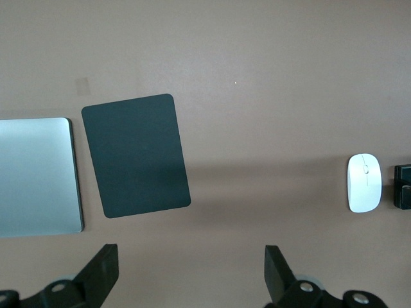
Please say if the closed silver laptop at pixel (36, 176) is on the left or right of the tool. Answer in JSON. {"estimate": "left"}
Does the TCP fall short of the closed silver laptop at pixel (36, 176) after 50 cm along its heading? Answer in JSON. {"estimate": false}
